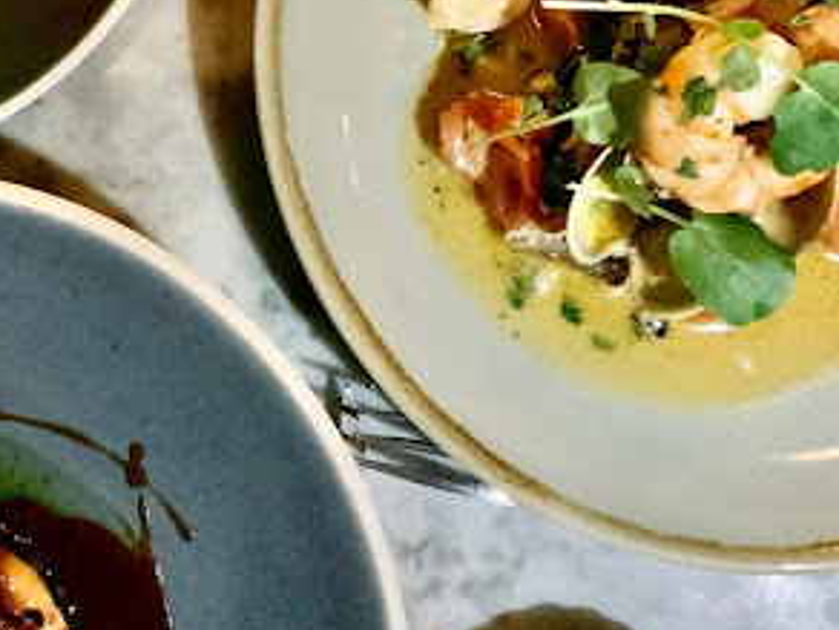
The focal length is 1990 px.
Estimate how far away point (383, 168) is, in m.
0.530
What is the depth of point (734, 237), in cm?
50.5
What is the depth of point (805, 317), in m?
0.536
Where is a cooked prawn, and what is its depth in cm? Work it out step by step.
Position in the image: (719, 128)
Opposite edges: (714, 214), (722, 33)
Size in the image = sqrt((722 - 714)^2 + (214 - 33)^2) = 181 px
Real size ≈ 4.5 cm
Depth = focal length * real size / size in the image = 1990 * 4.5 / 181 = 49.5 cm
